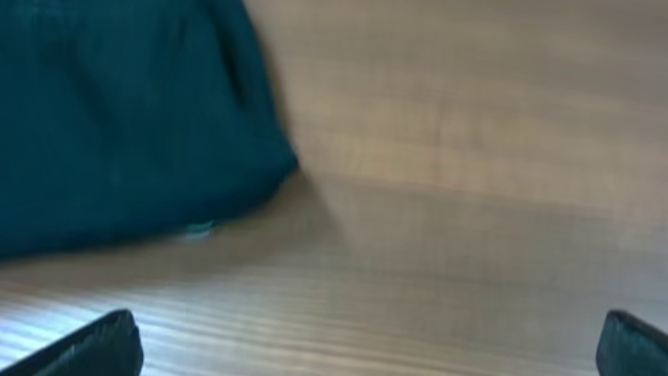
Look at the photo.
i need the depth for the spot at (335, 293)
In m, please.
Its depth is about 0.323 metres.
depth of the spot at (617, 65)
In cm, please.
Maybe 49.0 centimetres.
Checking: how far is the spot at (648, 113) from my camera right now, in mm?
The depth is 451 millimetres.
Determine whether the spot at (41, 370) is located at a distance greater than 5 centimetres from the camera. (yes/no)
yes
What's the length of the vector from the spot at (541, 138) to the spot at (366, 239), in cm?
Around 19.9 centimetres.
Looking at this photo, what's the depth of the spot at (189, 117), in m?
The camera is 0.301 metres from the spot at (189, 117).
